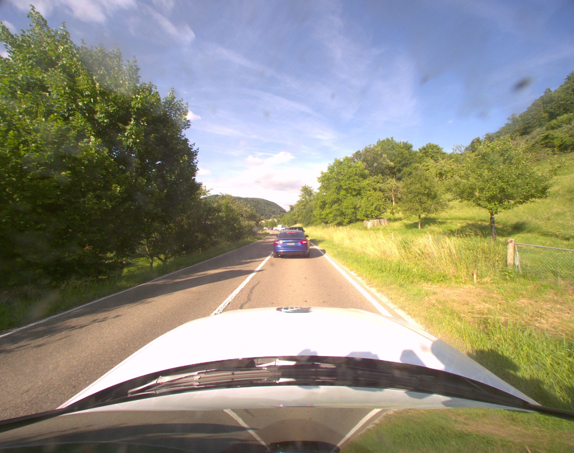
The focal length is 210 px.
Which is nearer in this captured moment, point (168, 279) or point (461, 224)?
point (168, 279)

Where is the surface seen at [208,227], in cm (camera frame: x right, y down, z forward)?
(-547, 16, 1427)

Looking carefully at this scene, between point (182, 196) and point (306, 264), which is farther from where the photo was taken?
point (182, 196)

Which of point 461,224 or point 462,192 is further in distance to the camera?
point 461,224

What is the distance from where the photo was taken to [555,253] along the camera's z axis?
750 cm

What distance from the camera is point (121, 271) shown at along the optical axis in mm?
7558

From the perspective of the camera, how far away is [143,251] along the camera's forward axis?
45.4 ft

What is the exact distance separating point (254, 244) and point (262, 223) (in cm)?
2528

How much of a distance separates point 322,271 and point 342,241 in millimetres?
9205

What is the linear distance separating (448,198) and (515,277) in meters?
6.21

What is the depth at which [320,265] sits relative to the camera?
27.4 feet

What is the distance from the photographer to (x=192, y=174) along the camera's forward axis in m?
9.94

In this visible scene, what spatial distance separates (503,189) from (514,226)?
6.93 metres

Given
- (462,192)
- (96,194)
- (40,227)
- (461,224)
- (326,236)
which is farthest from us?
(326,236)

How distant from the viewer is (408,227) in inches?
804

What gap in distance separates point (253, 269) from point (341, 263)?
361 centimetres

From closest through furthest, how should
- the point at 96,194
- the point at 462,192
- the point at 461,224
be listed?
the point at 96,194
the point at 462,192
the point at 461,224

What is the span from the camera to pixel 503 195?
950cm

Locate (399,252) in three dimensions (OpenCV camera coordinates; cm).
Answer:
(459, 116, 908)

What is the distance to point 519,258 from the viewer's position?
7.23 metres

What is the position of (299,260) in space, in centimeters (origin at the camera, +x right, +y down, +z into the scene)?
(40, 158, 984)

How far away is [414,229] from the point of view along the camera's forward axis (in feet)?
62.1

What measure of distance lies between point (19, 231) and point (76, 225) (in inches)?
45.5
